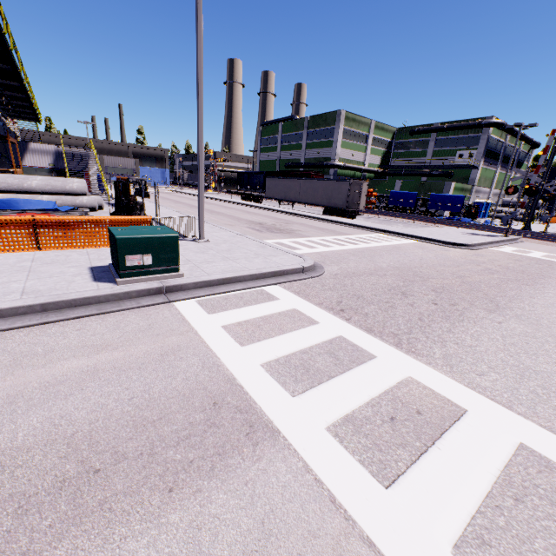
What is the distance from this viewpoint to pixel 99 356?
4211mm

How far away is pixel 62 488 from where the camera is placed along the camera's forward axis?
2430 millimetres

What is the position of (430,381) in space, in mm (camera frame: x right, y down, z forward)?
(2324, 1583, 4238)

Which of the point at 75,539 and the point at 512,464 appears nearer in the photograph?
the point at 75,539

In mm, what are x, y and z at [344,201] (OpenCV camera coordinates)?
(6514, -7536, 27250)

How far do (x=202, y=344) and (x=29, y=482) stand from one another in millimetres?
2548

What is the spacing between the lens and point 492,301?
7969 mm

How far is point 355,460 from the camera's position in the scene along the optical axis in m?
2.90

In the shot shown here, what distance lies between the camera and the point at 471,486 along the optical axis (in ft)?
8.96

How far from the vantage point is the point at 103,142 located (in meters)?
74.4

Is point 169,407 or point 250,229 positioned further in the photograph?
point 250,229

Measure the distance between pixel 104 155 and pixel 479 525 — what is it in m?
95.3

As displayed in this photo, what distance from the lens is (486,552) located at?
2225 millimetres

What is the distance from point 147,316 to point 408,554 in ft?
16.8

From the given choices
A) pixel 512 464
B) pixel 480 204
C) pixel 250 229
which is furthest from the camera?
pixel 480 204

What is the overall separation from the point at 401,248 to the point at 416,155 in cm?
4703

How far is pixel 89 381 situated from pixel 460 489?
443 cm

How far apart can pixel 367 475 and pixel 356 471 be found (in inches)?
4.0

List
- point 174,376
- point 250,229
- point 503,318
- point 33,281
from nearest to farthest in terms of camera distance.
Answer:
1. point 174,376
2. point 33,281
3. point 503,318
4. point 250,229

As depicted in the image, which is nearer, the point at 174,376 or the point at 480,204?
the point at 174,376

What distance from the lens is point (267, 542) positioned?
85.6 inches

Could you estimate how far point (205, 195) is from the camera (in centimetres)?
4553

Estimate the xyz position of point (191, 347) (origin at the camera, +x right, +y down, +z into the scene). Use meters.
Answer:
(-1.44, 1.15, 4.64)
